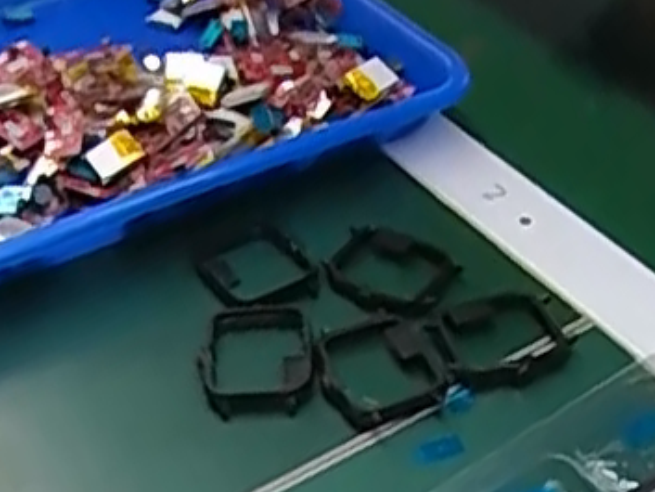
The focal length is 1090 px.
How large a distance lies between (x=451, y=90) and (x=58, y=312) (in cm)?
18.7

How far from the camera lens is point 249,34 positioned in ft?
1.671

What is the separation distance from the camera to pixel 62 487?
34.3 cm

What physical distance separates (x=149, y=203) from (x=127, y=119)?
5.1 centimetres

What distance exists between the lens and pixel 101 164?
1.455 feet

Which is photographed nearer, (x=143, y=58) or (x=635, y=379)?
(x=635, y=379)

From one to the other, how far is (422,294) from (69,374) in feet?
0.416

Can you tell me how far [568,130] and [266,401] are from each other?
122.4cm

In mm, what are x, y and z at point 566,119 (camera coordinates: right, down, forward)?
(335, -177, 1508)

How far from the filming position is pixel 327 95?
46.8 cm

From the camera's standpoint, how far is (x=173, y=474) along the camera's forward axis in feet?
1.131

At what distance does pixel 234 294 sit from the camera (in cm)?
40.4

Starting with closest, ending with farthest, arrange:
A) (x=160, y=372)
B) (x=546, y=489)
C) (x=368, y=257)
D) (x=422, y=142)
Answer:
1. (x=546, y=489)
2. (x=160, y=372)
3. (x=368, y=257)
4. (x=422, y=142)

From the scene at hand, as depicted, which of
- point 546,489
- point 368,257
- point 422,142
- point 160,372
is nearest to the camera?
point 546,489

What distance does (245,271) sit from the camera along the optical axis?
1.369 feet

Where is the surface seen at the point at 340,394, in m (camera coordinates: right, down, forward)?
(0.004, 0.049, 0.358)

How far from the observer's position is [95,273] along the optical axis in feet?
1.378

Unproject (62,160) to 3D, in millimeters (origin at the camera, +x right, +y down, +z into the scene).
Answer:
(-106, -34, 444)

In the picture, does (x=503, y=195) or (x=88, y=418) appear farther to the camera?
(x=503, y=195)

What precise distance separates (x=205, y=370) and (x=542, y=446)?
116 mm

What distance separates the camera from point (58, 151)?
445 mm

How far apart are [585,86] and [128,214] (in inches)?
46.08

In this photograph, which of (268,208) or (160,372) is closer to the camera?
(160,372)
